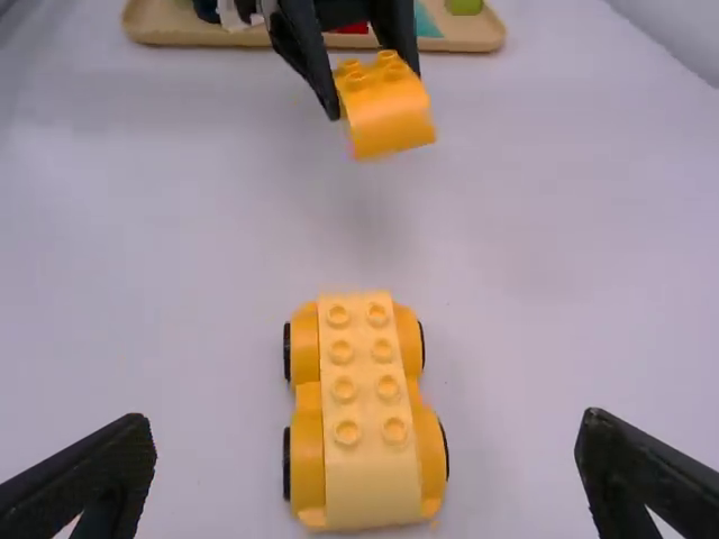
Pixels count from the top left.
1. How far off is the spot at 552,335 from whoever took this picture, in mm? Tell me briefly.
The estimated depth of the spot at 552,335 from the camera is 234mm.
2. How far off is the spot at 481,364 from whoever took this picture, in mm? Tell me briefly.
The estimated depth of the spot at 481,364 from the camera is 220mm.
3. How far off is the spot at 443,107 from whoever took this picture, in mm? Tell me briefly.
The estimated depth of the spot at 443,107 from the camera is 376mm.
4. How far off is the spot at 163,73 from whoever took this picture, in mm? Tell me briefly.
The estimated depth of the spot at 163,73 from the camera is 375mm.
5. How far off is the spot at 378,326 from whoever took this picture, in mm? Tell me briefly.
The estimated depth of the spot at 378,326 from the camera is 180mm.
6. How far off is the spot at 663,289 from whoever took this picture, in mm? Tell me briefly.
The estimated depth of the spot at 663,289 from the camera is 262mm.
